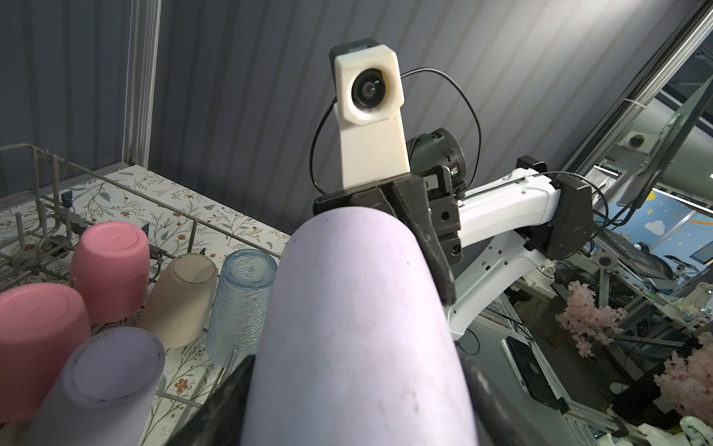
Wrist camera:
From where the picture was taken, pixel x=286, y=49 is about 57cm away.
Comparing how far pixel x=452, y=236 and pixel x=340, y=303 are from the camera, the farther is pixel x=452, y=236.
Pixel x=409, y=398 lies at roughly 6cm from the camera.
